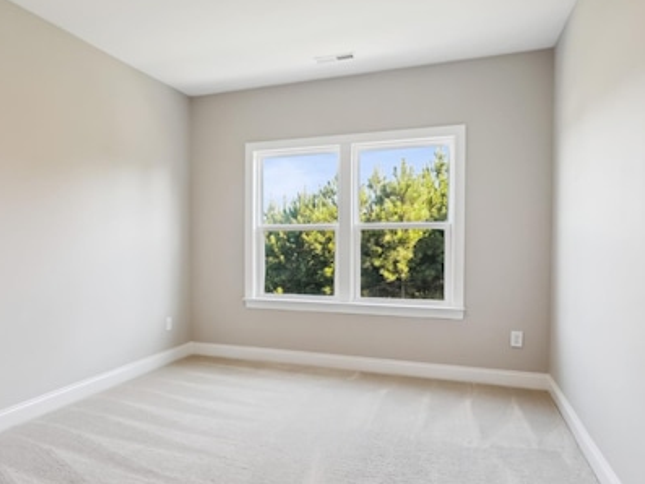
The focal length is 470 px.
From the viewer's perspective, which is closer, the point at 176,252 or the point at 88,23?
the point at 88,23

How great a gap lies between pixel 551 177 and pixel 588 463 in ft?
6.74

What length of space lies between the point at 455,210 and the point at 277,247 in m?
1.64

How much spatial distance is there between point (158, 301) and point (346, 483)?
253 cm

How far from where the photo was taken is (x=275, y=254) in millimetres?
4506

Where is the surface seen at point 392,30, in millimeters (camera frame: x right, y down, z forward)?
(458, -1458, 3305)

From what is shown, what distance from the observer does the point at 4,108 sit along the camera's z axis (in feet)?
8.50

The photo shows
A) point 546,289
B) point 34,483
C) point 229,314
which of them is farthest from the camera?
point 229,314

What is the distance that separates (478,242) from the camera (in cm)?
394

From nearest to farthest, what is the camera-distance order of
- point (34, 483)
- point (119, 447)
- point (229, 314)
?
point (34, 483), point (119, 447), point (229, 314)

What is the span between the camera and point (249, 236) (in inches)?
176

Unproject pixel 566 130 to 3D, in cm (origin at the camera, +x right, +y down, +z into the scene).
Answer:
(157, -73, 329)

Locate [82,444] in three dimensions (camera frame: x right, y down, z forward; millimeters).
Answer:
(-1348, 1131, 2440)

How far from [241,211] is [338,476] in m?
2.76

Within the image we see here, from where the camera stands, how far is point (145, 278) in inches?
154

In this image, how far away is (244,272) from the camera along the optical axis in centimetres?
445

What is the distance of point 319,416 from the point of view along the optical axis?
3.05 metres

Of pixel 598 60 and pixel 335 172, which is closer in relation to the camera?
pixel 598 60

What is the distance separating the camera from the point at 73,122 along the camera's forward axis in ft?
10.2

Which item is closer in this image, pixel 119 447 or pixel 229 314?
pixel 119 447

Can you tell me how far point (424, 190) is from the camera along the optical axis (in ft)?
13.5

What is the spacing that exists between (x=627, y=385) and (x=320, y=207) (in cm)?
279

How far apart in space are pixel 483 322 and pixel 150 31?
11.0 feet
